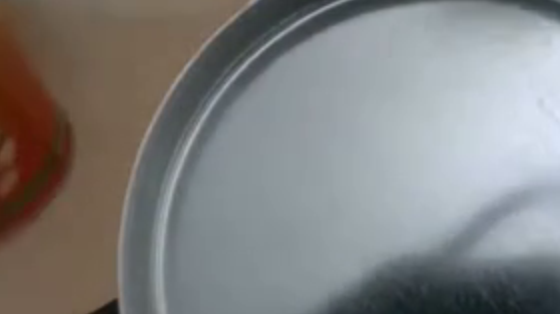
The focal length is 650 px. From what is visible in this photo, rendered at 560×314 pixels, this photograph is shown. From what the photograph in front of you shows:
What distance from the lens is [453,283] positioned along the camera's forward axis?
0.211 feet

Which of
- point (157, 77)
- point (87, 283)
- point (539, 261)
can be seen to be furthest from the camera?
point (157, 77)

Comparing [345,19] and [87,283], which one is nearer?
[345,19]

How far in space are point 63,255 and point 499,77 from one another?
15.9cm

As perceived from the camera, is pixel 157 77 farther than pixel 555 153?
Yes

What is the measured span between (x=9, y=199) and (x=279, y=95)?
14.4 cm

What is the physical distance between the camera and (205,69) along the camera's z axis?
0.076 meters

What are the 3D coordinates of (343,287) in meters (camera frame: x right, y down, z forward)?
(0.007, 0.013, 0.066)

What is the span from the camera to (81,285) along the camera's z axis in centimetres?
19.3

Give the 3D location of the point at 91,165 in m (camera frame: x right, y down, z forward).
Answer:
(-0.058, 0.003, 0.216)

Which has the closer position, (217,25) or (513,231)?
(513,231)

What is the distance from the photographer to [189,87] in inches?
2.98

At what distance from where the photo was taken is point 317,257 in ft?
0.223

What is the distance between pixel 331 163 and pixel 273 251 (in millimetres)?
11

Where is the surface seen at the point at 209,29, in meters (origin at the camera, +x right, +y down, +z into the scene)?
(-0.024, -0.046, 0.243)

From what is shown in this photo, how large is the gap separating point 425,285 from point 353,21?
0.032 metres

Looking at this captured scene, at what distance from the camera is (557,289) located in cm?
6.2

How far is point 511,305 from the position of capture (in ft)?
0.205

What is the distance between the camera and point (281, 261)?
6.8 cm

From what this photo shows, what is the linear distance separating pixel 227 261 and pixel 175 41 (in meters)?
0.182

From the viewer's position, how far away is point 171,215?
7.2 cm

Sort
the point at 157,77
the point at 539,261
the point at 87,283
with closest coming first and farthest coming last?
1. the point at 539,261
2. the point at 87,283
3. the point at 157,77

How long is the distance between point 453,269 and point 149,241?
3.2 cm
